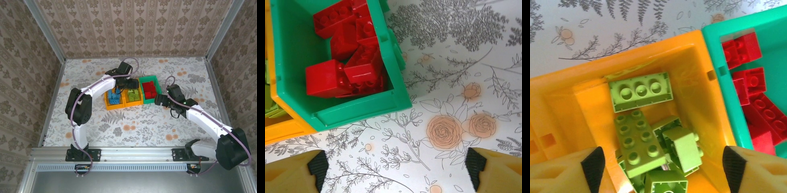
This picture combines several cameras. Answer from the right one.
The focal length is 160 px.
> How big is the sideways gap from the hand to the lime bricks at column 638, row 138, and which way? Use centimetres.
It's 2.1 centimetres to the left.
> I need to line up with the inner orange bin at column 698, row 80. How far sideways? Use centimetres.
It comes to 2.8 centimetres to the right.
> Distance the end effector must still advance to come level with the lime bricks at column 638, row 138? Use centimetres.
It's 3.9 centimetres.
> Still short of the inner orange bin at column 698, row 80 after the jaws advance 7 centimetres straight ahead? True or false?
False
